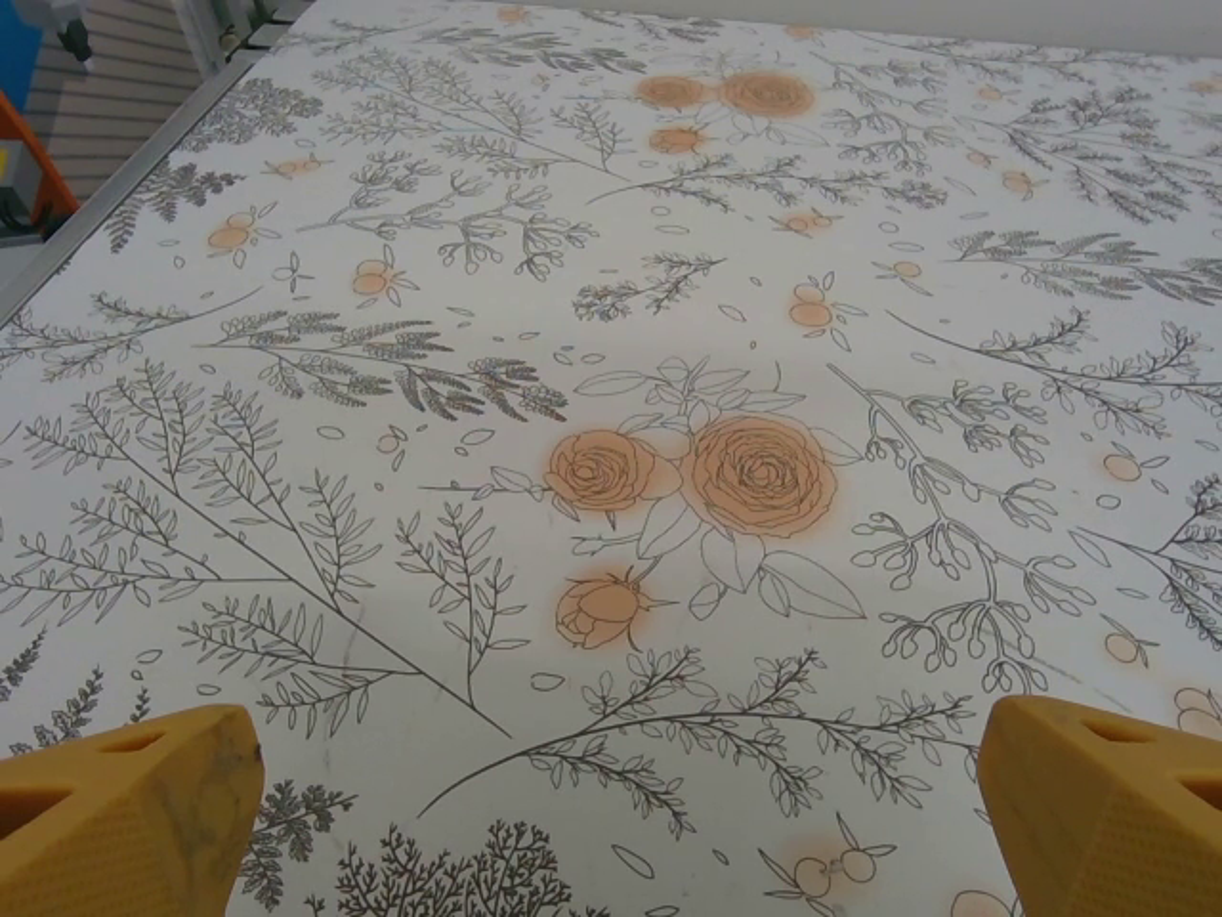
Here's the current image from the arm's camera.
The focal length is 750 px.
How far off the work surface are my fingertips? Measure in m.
0.061 m.
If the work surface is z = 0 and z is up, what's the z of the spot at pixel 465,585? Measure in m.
0.000 m.
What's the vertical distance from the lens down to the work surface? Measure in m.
0.156 m.
